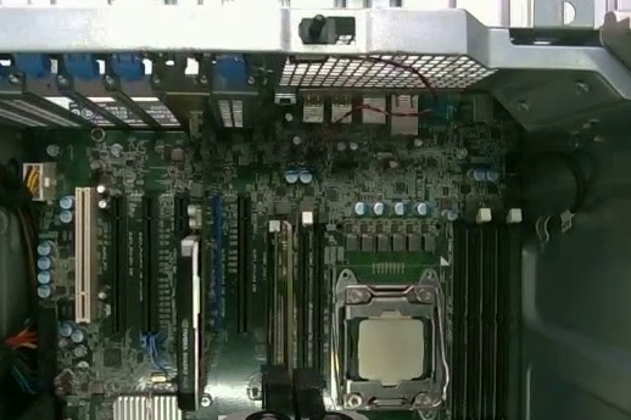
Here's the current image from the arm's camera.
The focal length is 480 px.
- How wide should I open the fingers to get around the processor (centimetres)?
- 4.4 centimetres
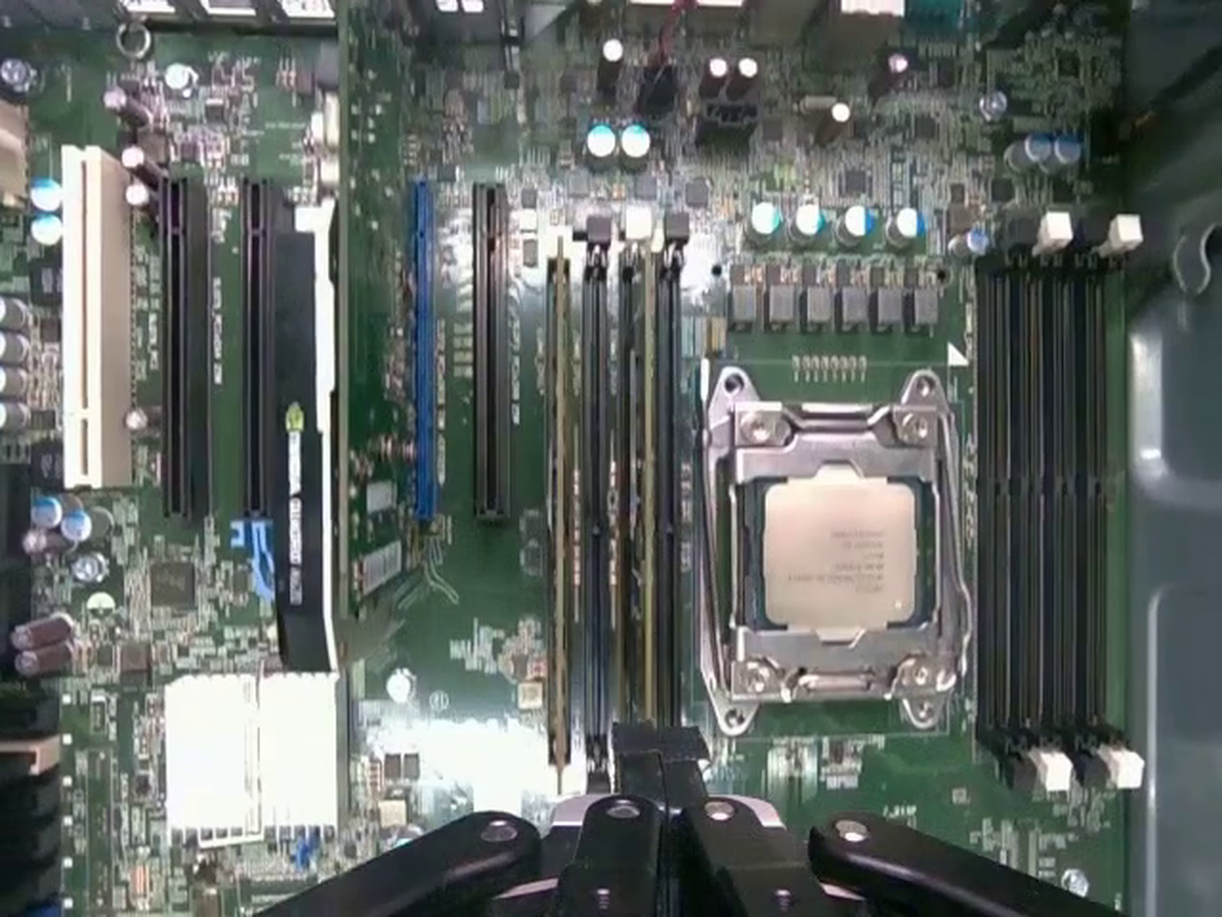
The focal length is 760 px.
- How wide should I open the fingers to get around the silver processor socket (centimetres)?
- 4.4 centimetres
